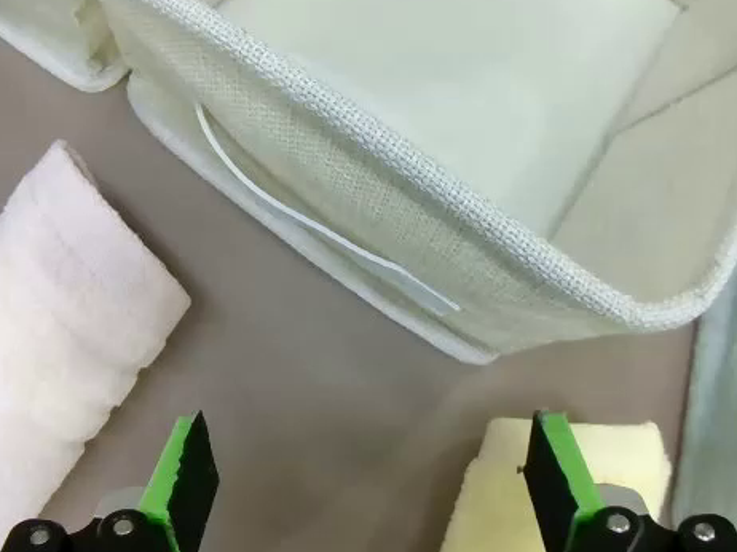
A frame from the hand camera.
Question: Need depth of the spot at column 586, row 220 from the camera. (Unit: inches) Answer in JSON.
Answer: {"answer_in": 9.4}

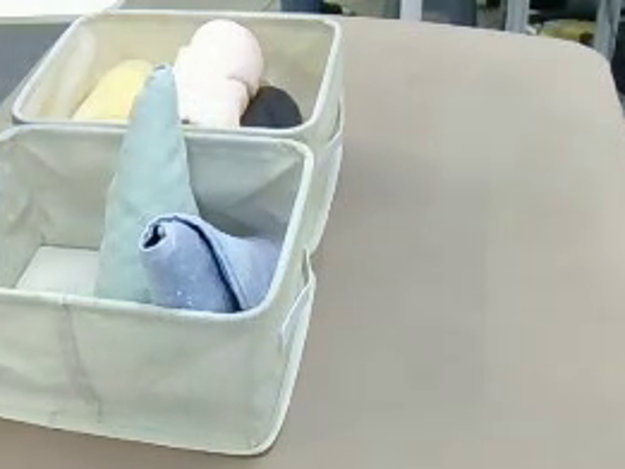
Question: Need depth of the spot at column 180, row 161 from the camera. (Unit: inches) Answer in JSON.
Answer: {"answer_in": 26.8}

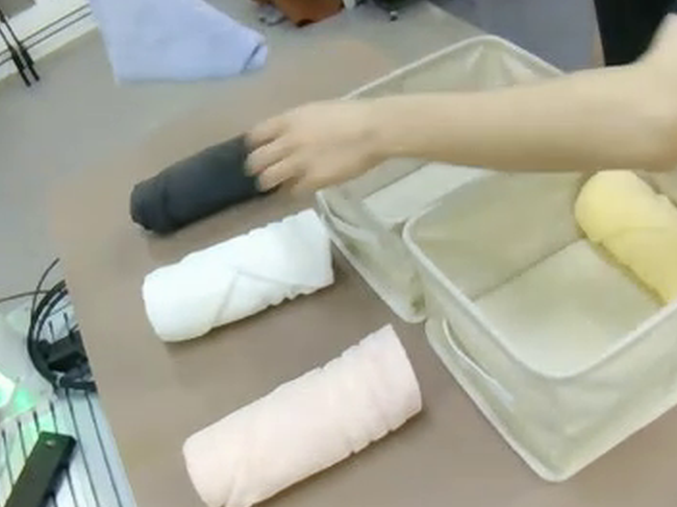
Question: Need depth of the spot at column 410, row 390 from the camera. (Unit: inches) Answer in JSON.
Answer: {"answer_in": 23.2}

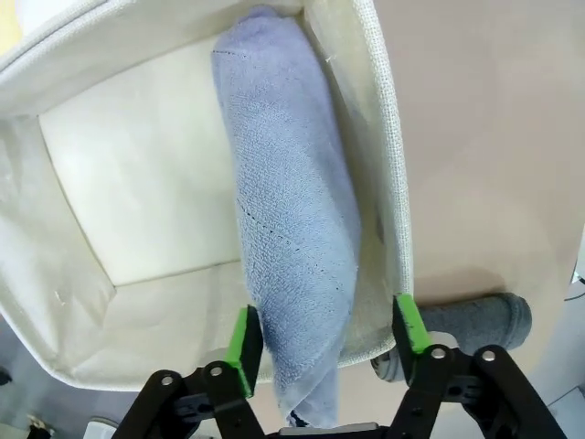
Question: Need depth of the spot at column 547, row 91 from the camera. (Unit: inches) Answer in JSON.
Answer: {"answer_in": 9.7}

